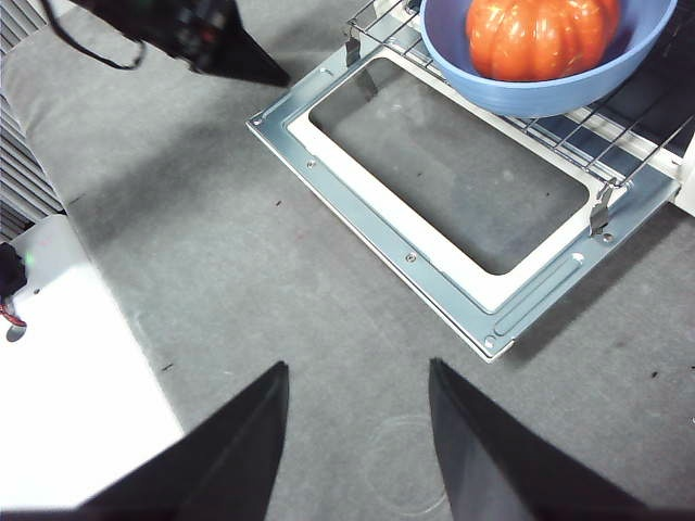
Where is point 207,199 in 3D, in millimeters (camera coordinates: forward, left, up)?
(442, 134, 54)

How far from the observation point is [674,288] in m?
0.311

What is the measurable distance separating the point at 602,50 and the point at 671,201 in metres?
0.110

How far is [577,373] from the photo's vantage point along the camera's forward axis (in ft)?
0.990

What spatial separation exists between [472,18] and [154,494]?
0.305 m

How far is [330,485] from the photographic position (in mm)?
303

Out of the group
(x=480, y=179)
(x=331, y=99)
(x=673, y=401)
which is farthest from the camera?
(x=331, y=99)

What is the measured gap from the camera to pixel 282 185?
1.411 ft

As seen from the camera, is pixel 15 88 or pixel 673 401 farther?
pixel 15 88

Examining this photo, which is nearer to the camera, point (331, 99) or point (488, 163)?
point (488, 163)

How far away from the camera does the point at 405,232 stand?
338mm

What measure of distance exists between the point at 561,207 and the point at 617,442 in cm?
16.1

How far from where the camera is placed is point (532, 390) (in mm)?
304

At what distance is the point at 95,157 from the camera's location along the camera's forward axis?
504mm

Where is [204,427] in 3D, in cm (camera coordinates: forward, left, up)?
(8.9, 2.7, -3.0)

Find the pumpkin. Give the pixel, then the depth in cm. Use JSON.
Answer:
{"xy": [540, 36], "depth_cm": 26.6}

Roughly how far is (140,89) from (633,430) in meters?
0.552

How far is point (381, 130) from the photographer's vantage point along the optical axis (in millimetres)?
433
